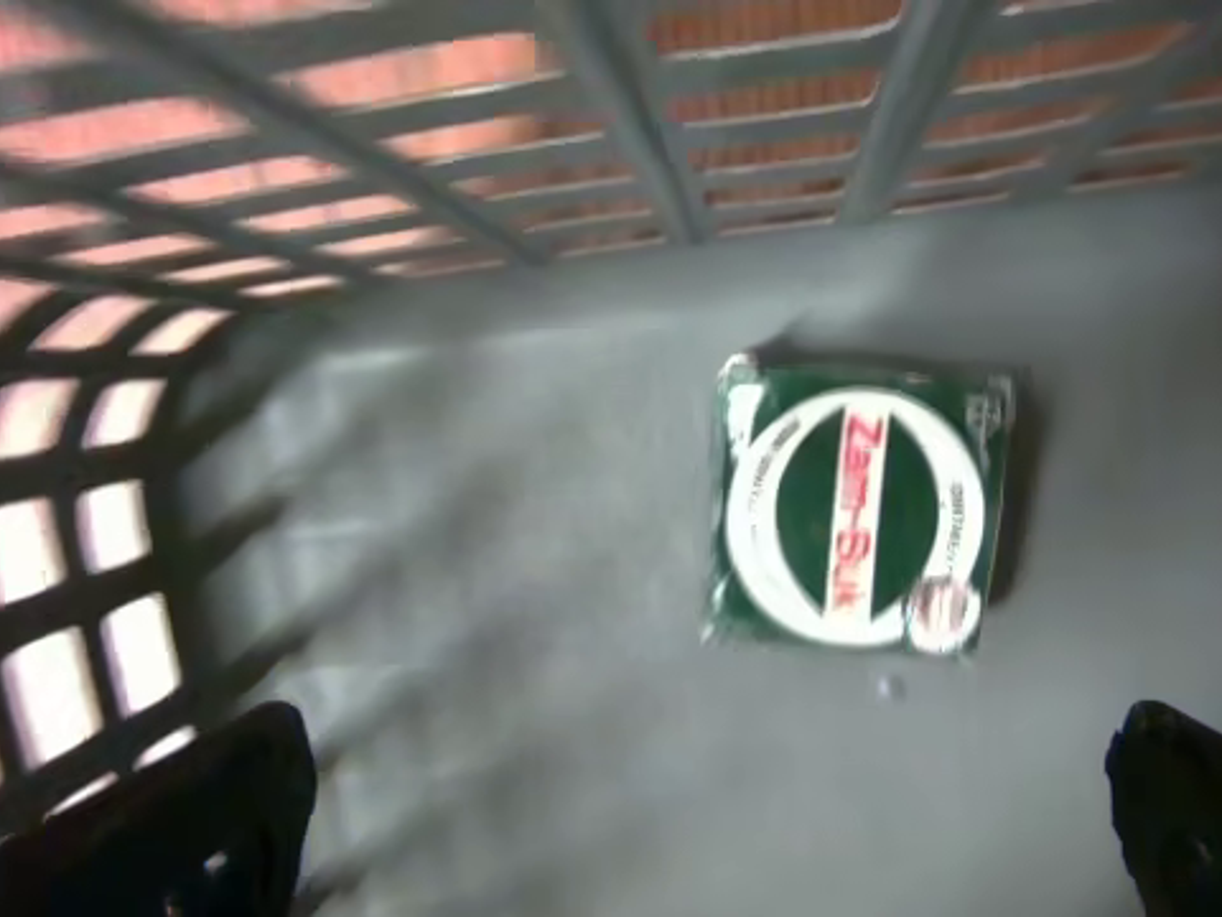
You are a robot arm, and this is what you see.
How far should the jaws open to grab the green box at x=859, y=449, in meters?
roughly 0.060 meters

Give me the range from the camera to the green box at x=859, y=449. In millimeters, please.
roughly 176 millimeters

